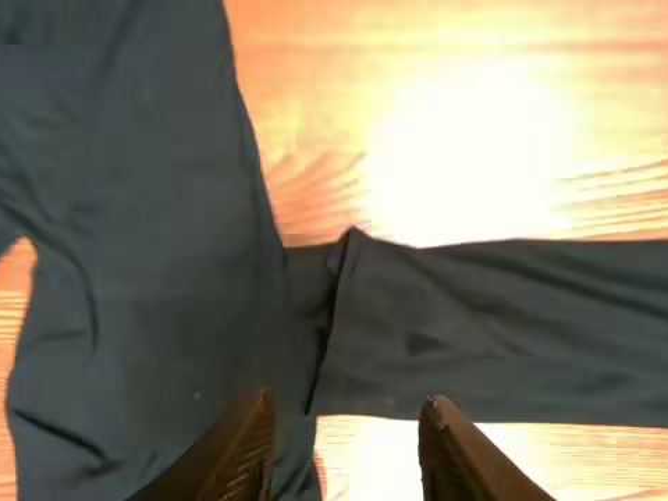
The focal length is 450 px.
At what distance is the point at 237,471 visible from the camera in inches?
2.70

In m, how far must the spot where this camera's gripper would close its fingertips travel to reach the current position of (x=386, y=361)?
0.28

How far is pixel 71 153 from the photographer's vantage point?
0.38m

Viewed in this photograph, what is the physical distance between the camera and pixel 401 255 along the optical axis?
0.37m

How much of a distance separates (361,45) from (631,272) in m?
0.29

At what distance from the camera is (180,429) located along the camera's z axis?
37.9cm

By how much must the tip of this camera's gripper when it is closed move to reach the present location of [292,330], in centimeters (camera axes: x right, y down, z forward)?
(-3.6, 3.3, 28.3)

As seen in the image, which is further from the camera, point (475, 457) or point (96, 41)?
point (96, 41)

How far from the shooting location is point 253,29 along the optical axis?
37.4cm

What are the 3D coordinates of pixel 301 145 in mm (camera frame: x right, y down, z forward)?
(-27, -87, 376)

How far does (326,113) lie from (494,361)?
248 mm

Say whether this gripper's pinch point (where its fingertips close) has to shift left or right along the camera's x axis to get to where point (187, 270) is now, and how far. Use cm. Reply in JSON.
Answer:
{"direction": "left", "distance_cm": 12.1}

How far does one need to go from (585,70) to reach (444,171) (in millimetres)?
140

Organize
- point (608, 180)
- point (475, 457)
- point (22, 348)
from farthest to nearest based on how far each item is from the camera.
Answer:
point (22, 348) → point (608, 180) → point (475, 457)

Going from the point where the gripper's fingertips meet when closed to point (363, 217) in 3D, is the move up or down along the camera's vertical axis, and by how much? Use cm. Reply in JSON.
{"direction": "up", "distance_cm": 6.1}

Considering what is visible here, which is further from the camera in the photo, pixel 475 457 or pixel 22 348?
pixel 22 348

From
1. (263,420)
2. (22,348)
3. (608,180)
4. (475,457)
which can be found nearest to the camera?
(475,457)

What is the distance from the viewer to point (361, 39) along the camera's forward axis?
369 millimetres

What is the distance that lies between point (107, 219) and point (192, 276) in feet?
0.28

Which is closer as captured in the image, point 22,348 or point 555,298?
point 555,298

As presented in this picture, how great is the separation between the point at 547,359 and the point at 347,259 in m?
0.19

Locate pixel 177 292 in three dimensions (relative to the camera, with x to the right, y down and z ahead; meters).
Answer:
(-0.127, 0.035, 0.374)

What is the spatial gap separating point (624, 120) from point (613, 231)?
9.1cm

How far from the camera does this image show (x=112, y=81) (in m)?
0.37

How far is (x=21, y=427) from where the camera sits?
39.7 cm

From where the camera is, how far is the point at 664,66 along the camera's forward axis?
1.162 feet

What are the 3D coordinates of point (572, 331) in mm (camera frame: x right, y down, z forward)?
(199, 68, 369)
